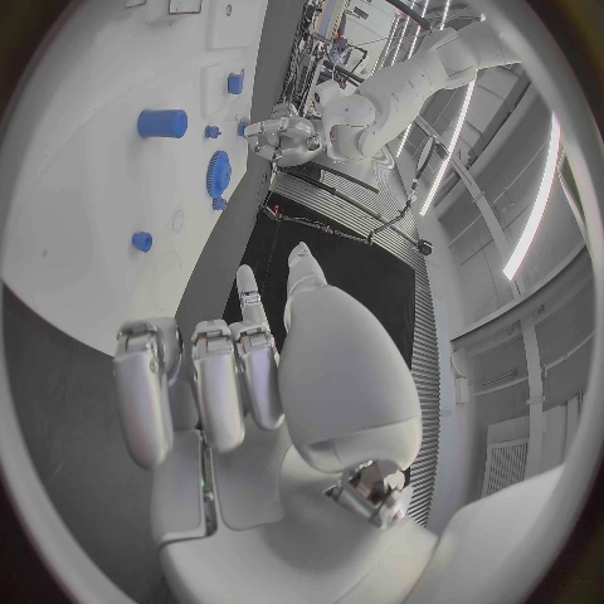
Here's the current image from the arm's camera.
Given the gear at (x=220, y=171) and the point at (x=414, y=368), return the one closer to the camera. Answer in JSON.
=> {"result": "gear at (x=220, y=171)"}
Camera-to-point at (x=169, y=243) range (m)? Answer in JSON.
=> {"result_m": 0.172}
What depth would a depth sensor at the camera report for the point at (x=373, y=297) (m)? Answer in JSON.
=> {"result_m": 0.956}
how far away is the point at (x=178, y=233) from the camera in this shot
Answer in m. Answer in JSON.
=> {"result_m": 0.185}
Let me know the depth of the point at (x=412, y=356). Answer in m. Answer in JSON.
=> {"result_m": 0.932}
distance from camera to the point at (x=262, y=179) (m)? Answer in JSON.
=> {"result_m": 0.631}
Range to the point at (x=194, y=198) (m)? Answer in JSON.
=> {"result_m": 0.197}
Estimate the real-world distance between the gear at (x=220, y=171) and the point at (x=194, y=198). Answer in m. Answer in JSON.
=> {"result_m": 0.057}
